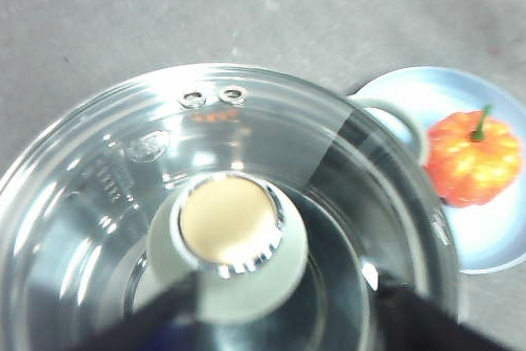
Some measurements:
<question>left or right of the jaws: the lid at (245, 178)</question>
<answer>left</answer>
<question>What forward advance puts the fingertips level with the lid at (245, 178)? Measure in cm.</question>
<answer>6.9</answer>
